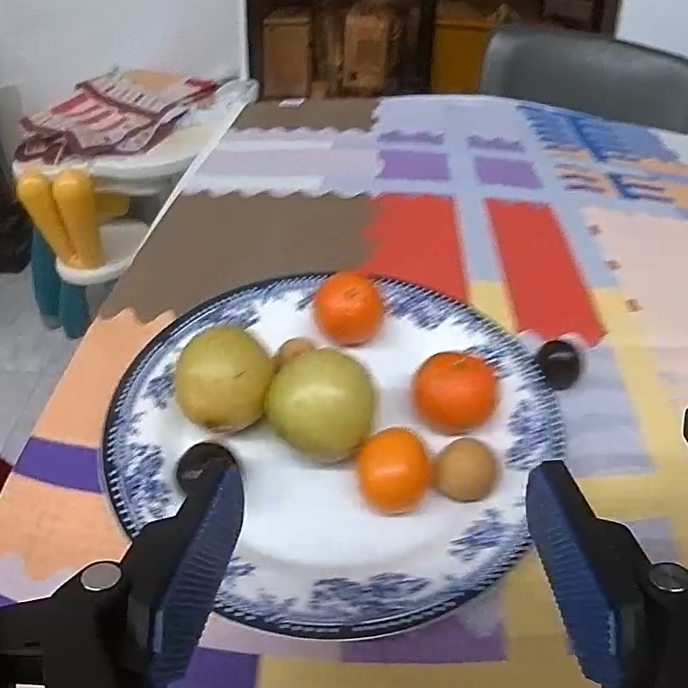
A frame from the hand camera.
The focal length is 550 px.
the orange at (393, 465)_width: 0.030m
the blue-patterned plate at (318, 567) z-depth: 0.204m
